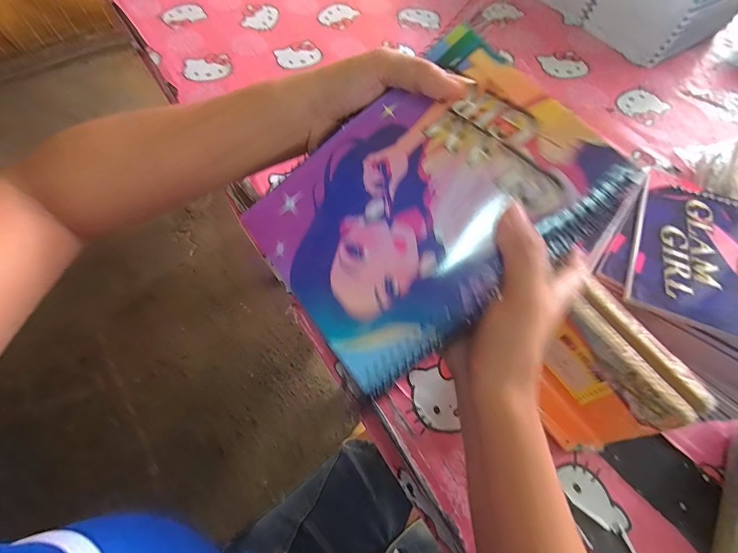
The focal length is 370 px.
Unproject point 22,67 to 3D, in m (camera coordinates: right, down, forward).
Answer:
(-1.187, -0.718, 1.252)

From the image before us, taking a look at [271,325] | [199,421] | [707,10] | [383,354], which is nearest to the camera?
[383,354]

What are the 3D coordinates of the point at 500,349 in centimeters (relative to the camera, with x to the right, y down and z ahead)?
(7.5, 4.1, 20.9)

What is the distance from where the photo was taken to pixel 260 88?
0.812 ft

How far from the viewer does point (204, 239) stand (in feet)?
4.951

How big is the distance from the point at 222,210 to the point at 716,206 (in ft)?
5.083

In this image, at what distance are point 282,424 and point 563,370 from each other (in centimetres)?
102.2

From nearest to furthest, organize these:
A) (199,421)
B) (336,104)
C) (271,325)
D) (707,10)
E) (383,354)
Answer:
(383,354), (336,104), (707,10), (199,421), (271,325)

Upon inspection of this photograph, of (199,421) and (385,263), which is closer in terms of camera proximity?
(385,263)

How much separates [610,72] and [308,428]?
3.744 ft

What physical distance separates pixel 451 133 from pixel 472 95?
29mm

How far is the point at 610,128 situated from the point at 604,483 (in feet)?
1.626

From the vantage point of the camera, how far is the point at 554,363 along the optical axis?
1.095 ft

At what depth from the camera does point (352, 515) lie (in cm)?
42.3

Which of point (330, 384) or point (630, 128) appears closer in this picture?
point (630, 128)

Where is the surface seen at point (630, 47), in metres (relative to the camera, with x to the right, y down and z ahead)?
(0.452, -0.396, 0.632)

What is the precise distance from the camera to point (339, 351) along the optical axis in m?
0.233

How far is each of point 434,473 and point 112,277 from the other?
4.645 feet

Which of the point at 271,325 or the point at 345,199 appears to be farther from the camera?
the point at 271,325

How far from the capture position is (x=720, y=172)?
0.467 meters

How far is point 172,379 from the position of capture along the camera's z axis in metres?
1.227

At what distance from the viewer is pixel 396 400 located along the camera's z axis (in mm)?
362

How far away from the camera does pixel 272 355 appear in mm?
1264
